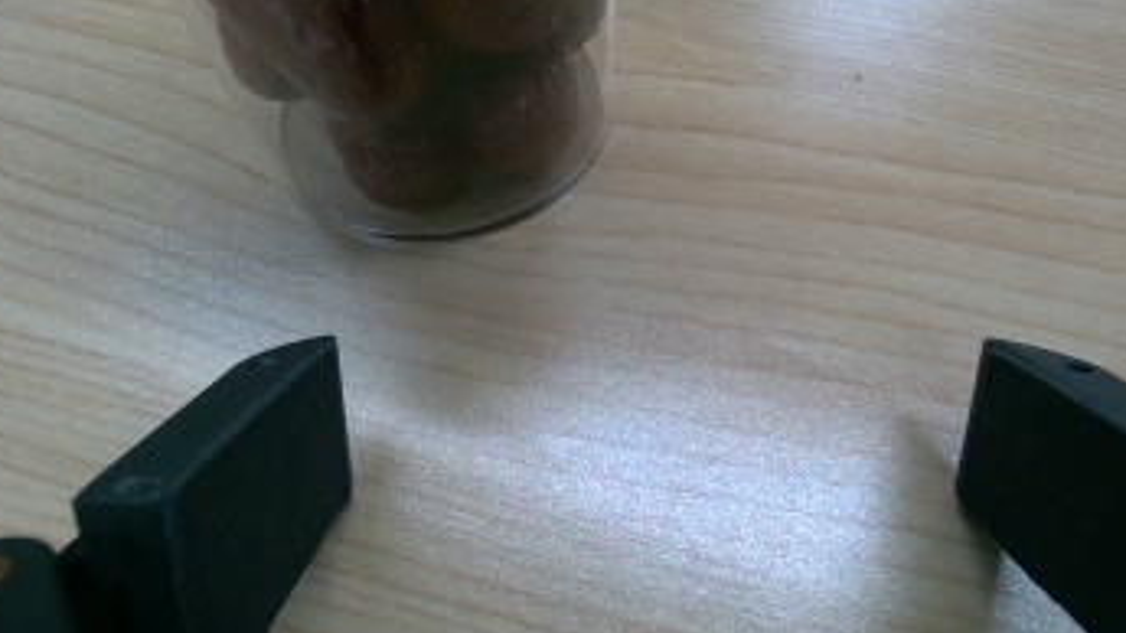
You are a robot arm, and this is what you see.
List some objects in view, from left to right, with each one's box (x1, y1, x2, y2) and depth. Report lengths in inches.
brown dried fruit: [330, 117, 470, 215]; 4.2 in
brown dried fruit: [470, 59, 578, 176]; 4.2 in

